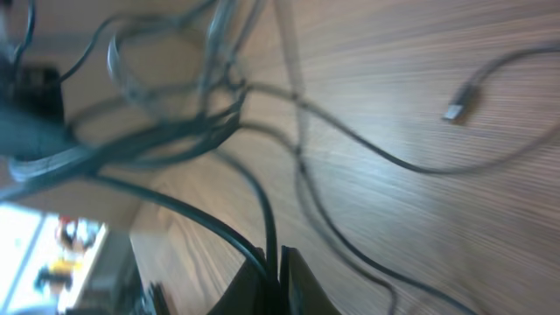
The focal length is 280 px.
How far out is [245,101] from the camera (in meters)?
0.561

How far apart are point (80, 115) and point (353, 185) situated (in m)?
0.807

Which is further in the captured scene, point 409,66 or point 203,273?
point 203,273

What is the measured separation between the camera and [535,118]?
7.57 inches

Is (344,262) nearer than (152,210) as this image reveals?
Yes

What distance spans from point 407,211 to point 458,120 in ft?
0.282

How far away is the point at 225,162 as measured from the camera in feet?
1.775

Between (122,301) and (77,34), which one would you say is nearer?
(77,34)

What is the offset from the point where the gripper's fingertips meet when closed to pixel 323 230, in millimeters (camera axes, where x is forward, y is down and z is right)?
(208, 44, 49)

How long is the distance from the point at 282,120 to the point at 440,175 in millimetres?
252

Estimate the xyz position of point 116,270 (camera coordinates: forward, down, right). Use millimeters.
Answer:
(2153, 874, -1228)

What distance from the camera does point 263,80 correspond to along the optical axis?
0.528 metres

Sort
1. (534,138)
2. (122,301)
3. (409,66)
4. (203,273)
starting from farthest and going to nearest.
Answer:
(122,301), (203,273), (409,66), (534,138)

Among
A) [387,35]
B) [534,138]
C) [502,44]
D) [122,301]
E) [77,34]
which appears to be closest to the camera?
[534,138]

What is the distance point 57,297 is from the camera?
6.787 feet

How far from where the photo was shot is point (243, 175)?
0.472 m

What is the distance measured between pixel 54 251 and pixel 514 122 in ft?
8.699

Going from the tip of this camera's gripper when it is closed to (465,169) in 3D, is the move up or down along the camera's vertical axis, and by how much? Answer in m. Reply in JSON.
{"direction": "up", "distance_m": 0.025}

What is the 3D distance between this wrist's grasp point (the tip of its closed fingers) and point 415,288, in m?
0.174

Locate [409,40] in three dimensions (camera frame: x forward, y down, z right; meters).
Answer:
(0.297, -0.122, 0.140)

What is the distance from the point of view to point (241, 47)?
0.672 meters

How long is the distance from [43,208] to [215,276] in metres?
0.660

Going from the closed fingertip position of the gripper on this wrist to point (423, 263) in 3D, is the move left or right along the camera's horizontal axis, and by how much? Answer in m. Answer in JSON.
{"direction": "right", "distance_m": 0.112}

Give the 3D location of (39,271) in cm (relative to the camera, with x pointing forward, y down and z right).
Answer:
(198.6, 81.3, -167.8)

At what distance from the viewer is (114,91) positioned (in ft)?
2.663

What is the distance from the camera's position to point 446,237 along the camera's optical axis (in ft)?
0.690

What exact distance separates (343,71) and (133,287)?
2.485 meters
